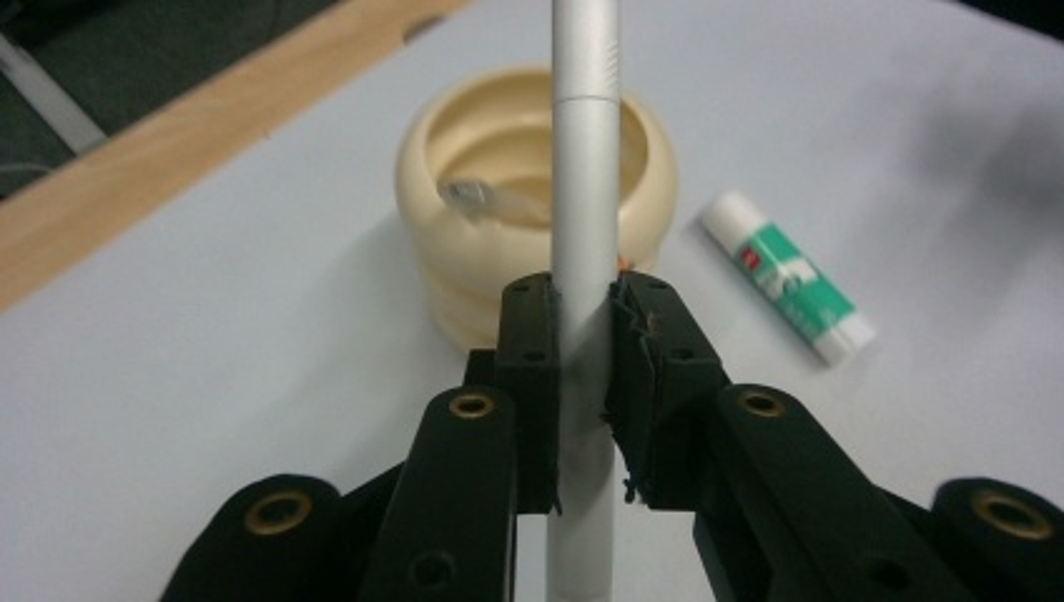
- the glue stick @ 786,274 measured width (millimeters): 25
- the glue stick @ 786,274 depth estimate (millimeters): 254
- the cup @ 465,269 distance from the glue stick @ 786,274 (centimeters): 16.0
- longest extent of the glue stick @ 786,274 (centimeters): 9.6
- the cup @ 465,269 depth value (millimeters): 179
